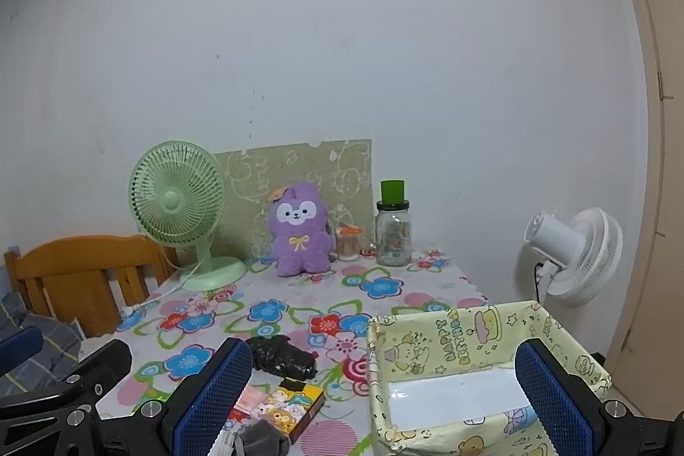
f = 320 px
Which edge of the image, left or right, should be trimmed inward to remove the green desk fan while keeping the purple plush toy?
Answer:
left
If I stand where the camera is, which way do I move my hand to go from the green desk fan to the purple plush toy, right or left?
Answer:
right
